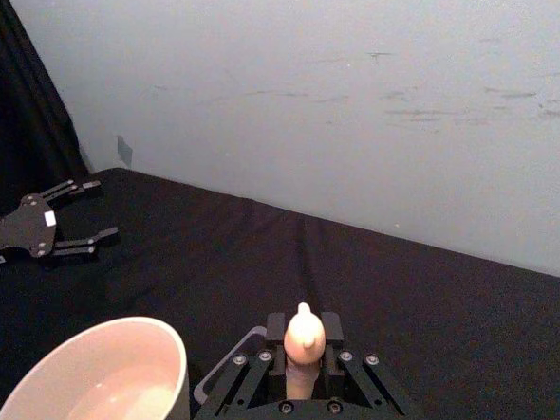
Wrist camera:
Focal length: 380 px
**What's the spatial distance between the surface at (476, 332) and the surface at (486, 354)? No need to be exact.**
2 cm

**Let me know the depth of the surface at (416, 100). No need to be exact.**
37 cm

**camera to the surface at (269, 36) distance pls
No need to be exact.**
44 cm

**How far does the surface at (314, 183) lie from the point of view of this shot? No need to be exact.**
52 cm

**Give me the depth of the surface at (486, 354). No need to be exact.**
31 cm

